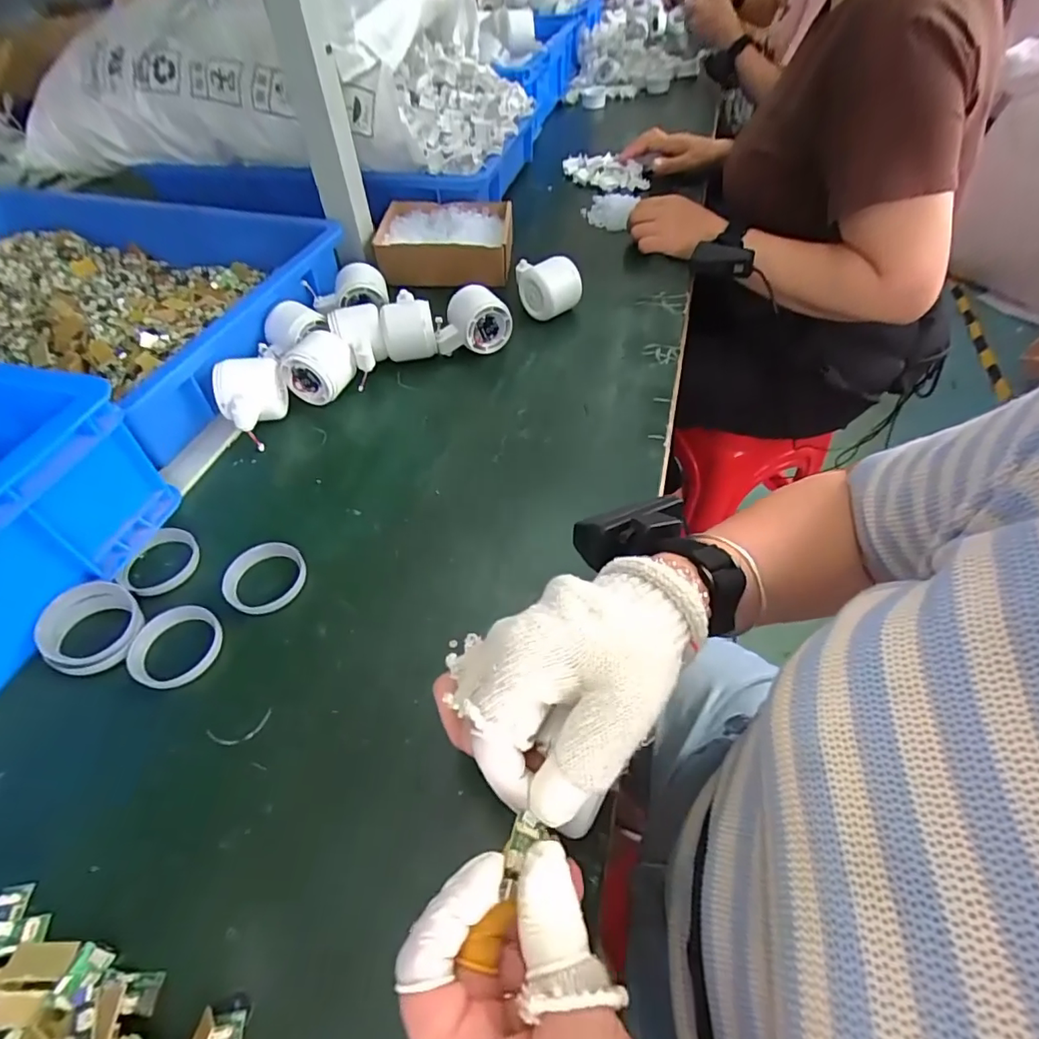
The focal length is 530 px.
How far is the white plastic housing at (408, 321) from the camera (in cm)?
57.5
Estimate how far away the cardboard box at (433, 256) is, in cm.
71.5
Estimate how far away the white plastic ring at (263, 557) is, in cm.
40.5
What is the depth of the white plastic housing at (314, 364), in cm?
53.9
